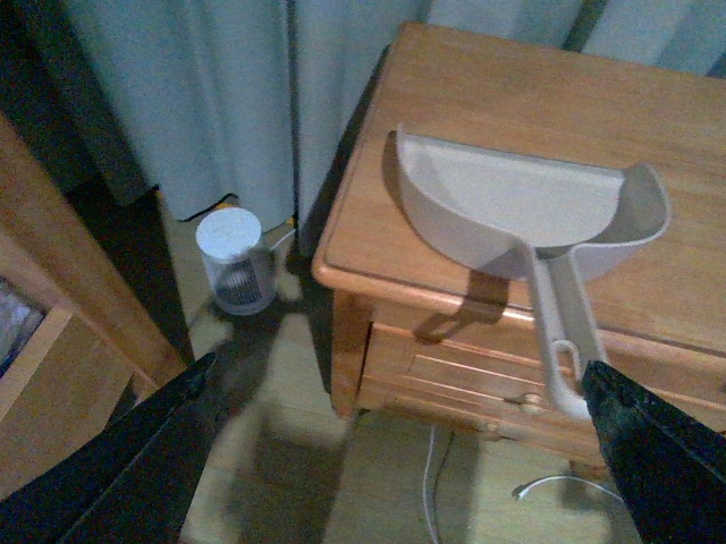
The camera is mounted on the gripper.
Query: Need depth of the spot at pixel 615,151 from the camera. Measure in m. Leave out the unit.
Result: 0.452
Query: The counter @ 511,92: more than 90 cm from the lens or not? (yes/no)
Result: no
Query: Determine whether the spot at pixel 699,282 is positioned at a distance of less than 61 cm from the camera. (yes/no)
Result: yes
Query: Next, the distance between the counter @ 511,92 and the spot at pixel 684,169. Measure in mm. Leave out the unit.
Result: 190
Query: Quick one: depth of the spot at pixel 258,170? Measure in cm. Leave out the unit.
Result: 78.6
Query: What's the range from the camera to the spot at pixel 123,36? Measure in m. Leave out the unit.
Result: 0.622
